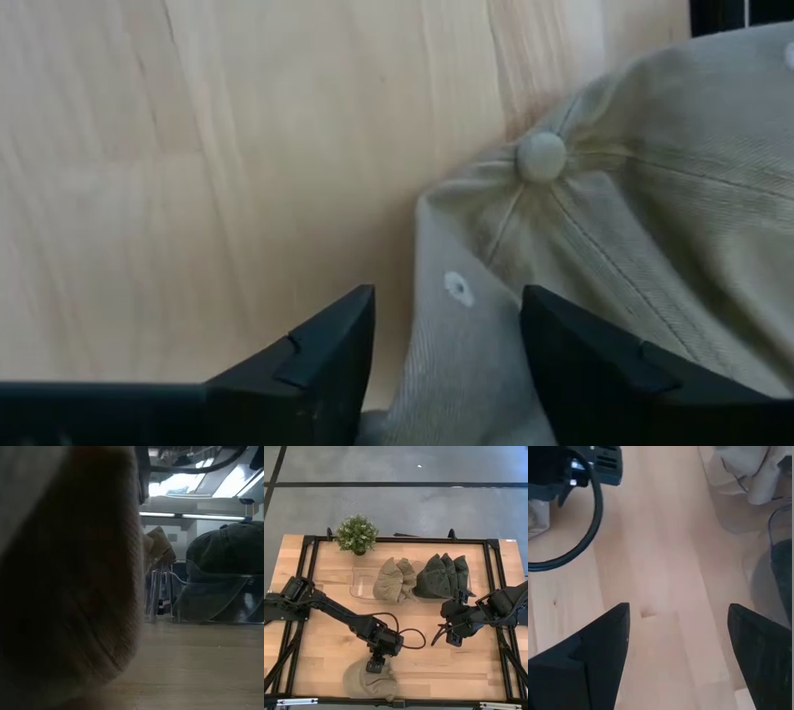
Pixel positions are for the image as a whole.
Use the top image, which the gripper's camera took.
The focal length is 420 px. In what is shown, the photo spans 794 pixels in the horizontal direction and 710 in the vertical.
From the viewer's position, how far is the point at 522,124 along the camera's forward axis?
14.3 cm

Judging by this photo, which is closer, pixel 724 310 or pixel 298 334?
pixel 298 334

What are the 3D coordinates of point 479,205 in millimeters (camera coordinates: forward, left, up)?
(129, -26, 5)

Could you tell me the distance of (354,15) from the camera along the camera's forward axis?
122 mm

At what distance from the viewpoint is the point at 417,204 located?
129 mm

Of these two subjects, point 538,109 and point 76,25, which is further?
point 538,109

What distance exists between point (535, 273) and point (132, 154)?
0.382 feet

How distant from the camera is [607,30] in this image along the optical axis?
0.493ft

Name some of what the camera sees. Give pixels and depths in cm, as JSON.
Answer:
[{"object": "crumpled beige cotton cap", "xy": [633, 235], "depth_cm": 12.1}]

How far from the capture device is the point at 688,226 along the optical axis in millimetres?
114

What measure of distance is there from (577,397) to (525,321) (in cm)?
2.3

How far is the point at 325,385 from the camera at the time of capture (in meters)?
0.062

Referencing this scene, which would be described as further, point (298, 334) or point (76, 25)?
point (76, 25)

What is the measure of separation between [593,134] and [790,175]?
0.050 metres

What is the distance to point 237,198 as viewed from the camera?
0.116 m

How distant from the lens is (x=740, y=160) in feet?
0.356

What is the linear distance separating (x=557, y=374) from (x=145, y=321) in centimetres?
10.3

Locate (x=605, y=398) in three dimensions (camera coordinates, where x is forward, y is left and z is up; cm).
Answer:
(6.3, -3.2, -2.7)
